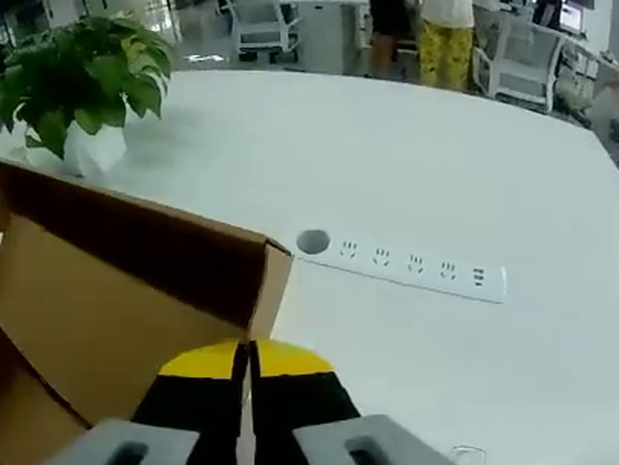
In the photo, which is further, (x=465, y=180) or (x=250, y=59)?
(x=250, y=59)

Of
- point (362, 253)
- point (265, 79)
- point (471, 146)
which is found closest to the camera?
point (362, 253)

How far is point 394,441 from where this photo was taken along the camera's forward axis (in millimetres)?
58

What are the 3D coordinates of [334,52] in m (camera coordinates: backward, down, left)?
(-2.545, -1.563, -0.286)

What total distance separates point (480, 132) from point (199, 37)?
515.2cm

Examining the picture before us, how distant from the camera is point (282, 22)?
85.76 inches

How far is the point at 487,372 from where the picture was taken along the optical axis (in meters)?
0.274

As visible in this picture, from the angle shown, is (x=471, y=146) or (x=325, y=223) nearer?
(x=325, y=223)

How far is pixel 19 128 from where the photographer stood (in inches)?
30.12

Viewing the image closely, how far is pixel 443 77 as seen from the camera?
1.942m

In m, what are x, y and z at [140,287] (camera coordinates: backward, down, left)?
(-0.171, 0.035, 0.099)

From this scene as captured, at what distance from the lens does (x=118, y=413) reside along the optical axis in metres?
0.152

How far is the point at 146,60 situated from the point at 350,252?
1.497ft

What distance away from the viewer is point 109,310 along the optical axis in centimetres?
17.1

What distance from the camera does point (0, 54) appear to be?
10.428 ft

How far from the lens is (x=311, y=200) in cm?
45.7

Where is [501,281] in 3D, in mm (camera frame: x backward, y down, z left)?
(-349, 65, -243)

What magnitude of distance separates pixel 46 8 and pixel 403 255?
693.2cm

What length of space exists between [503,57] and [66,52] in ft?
6.972

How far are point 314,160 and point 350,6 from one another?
2.705m

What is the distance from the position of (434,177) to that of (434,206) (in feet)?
0.233

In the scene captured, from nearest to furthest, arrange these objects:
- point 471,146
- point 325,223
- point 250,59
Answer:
point 325,223
point 471,146
point 250,59

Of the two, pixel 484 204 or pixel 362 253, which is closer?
pixel 362 253
